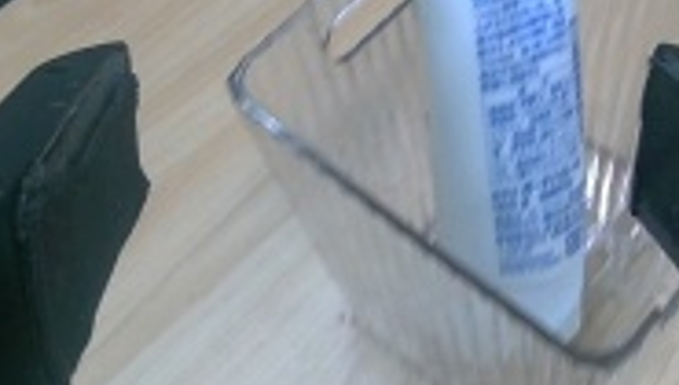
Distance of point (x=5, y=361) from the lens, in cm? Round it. approximately 8 centimetres
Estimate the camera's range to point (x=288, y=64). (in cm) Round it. approximately 18 centimetres
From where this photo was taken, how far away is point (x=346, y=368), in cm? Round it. approximately 25 centimetres
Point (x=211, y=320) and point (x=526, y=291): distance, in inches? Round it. approximately 5 inches
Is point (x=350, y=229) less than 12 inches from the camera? yes
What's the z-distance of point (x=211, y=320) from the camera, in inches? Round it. approximately 10 inches
